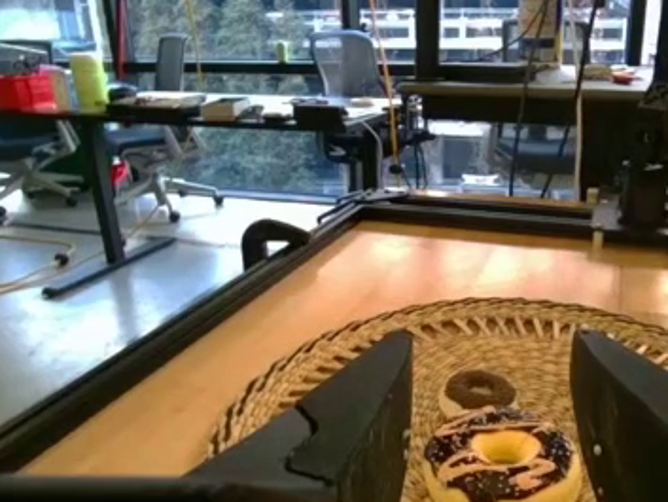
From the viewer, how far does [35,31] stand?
471.5cm

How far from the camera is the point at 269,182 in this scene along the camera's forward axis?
4190 mm

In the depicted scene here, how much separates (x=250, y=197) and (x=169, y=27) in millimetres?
1191

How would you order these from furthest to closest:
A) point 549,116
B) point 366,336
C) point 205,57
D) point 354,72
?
point 205,57 > point 354,72 > point 549,116 > point 366,336

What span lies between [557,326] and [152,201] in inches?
162.48

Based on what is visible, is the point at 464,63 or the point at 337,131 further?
the point at 337,131

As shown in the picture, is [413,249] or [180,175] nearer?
[413,249]

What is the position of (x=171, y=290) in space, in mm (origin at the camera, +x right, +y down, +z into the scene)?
(-724, 181, 2973)

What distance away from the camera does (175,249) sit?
11.545ft

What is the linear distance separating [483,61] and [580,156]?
316 millimetres

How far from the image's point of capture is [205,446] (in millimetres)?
406

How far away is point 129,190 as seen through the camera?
4.149 meters

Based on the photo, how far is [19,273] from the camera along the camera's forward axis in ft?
10.877

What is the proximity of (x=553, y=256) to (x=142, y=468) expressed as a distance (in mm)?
478

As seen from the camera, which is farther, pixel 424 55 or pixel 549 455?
pixel 424 55

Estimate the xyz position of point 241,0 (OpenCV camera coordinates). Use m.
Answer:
(-0.541, -1.507, 3.823)

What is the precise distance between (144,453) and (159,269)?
9.639 feet

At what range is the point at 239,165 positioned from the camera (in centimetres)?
426.6

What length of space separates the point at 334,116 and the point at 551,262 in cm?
148.9

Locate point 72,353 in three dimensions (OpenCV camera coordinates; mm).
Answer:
(-950, 380, 2473)

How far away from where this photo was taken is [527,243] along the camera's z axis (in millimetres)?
722

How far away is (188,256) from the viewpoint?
3.409 m

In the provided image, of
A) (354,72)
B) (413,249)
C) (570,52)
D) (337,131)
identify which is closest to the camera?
(413,249)
